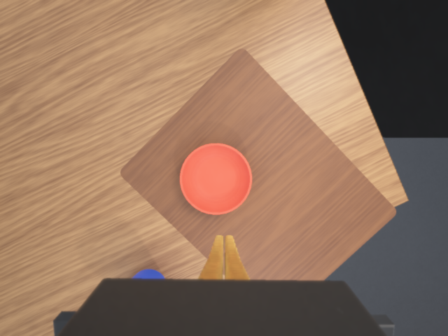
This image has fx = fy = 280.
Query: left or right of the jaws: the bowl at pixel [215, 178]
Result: left
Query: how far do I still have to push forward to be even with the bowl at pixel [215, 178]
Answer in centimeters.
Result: 26 centimeters
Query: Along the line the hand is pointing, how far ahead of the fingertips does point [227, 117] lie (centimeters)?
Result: 27 centimeters
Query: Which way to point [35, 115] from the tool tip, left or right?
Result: left
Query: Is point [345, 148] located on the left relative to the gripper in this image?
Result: no
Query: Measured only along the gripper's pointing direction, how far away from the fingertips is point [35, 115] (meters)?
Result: 0.27 meters
